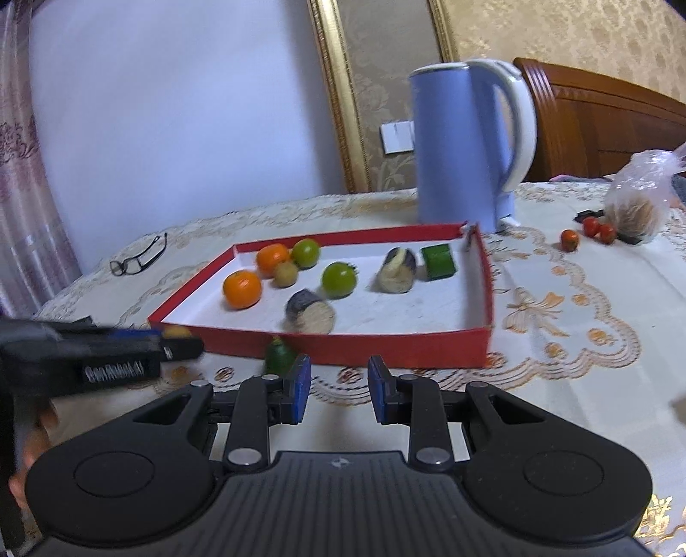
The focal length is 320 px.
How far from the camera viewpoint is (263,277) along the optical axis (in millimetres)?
396

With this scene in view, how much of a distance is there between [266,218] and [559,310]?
1.861 ft

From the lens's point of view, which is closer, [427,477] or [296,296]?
[427,477]

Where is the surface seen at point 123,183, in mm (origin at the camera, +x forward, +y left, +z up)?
(990, 829, 392)

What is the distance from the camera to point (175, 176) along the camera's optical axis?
99.0cm

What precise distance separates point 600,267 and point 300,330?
0.33 metres

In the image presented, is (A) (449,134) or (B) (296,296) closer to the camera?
(B) (296,296)

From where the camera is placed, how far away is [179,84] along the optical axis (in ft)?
2.76

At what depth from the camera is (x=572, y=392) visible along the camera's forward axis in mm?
161

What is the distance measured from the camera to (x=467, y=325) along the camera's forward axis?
242 millimetres

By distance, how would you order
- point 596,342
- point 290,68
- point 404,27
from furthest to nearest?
point 290,68 > point 404,27 > point 596,342

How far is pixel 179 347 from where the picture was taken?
0.17m

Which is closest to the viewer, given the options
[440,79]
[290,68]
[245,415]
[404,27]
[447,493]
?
[447,493]

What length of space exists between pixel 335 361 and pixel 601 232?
37.6cm

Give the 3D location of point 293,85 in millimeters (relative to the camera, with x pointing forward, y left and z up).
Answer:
(864, 142, 628)

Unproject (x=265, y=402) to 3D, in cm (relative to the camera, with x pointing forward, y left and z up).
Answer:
(7.8, 1.9, -3.0)

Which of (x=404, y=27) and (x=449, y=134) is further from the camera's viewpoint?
(x=404, y=27)

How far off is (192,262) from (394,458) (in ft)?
1.76

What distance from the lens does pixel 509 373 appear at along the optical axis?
191 mm

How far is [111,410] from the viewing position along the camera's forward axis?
220mm

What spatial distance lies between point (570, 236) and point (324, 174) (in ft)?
2.70

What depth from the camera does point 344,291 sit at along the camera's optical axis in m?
0.31

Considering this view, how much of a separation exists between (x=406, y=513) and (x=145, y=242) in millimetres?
914
